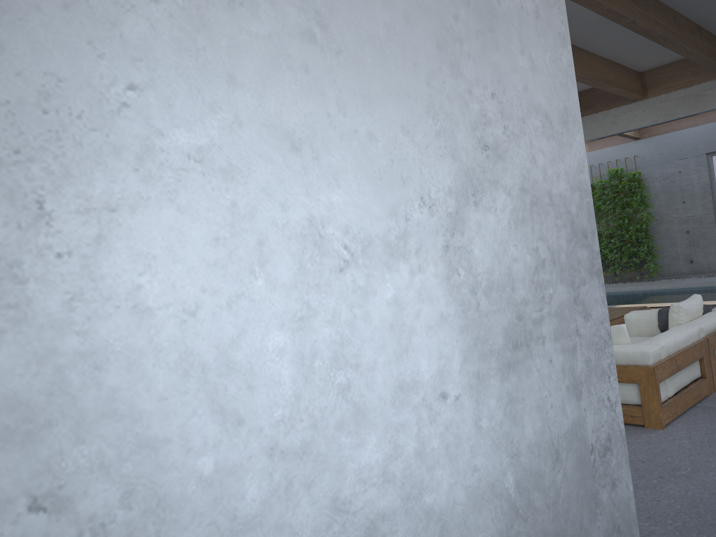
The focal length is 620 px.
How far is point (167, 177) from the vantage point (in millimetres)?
935

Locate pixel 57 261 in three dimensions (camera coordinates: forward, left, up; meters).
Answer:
(0.82, 0.40, 0.01)

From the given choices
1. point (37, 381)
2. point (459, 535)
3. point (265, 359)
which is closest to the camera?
point (37, 381)

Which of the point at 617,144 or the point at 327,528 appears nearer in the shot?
the point at 327,528

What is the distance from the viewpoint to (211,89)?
1.00 metres

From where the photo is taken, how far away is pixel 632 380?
164 inches

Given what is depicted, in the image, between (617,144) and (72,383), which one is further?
(617,144)

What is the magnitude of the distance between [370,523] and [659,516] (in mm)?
2330

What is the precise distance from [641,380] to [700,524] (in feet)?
4.79

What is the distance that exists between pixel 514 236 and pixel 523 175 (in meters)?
0.17

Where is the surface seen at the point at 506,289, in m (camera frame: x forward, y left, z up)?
(1.50, -0.36, -0.05)

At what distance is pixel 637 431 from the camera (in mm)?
4086

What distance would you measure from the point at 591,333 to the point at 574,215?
1.11 feet

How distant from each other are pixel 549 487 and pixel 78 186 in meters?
1.29

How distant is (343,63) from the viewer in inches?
47.3

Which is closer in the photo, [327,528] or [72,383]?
[72,383]

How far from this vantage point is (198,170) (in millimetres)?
972

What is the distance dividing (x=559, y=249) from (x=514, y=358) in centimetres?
37

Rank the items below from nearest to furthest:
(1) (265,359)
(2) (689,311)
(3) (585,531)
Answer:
(1) (265,359) → (3) (585,531) → (2) (689,311)

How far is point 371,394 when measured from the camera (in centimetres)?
117

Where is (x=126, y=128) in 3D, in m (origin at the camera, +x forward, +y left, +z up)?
(0.90, 0.34, 0.20)

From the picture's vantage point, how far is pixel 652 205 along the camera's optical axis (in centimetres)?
1320

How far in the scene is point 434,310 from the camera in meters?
1.32
